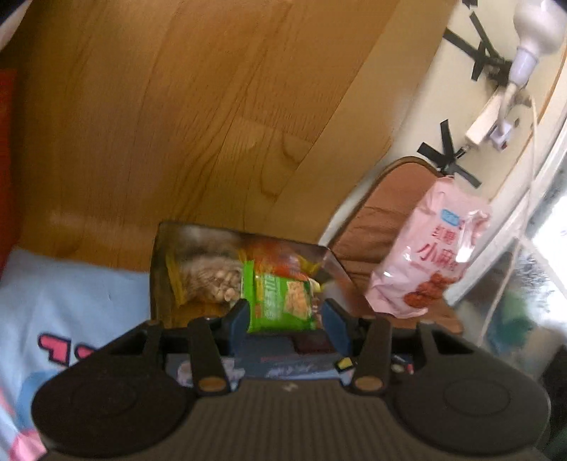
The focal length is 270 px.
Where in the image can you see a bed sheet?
(71, 294)

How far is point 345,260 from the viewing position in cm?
41.2

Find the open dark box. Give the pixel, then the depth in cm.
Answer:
[166, 283], 17.8 cm

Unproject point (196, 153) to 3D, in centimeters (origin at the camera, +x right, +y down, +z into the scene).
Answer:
(-9.3, -8.9, 24.0)

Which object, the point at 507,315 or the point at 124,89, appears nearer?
the point at 124,89

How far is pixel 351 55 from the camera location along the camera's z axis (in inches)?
7.81

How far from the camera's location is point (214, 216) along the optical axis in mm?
303

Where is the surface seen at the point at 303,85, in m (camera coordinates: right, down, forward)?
(0.012, -0.146, 0.214)

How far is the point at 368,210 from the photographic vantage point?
1.171 ft

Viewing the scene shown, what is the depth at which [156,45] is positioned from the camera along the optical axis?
15.3 centimetres

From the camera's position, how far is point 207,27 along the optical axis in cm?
15.6

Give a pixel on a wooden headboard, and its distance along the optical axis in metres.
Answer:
(184, 117), 0.209 metres

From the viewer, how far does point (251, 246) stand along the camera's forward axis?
26.2 centimetres

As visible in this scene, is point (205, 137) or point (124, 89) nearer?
point (124, 89)

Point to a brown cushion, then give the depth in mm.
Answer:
[383, 216], 366 mm

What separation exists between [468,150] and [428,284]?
23.0cm

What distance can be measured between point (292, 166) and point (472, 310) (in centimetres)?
59.7

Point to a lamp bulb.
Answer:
[534, 28]

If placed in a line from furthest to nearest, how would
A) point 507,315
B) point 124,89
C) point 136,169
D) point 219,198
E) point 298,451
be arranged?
point 507,315, point 219,198, point 136,169, point 124,89, point 298,451

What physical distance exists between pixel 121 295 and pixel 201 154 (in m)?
0.165

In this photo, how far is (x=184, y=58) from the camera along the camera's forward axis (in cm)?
17.0

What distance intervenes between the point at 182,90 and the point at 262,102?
0.075m

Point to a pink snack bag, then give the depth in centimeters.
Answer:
[429, 255], 32.6 centimeters
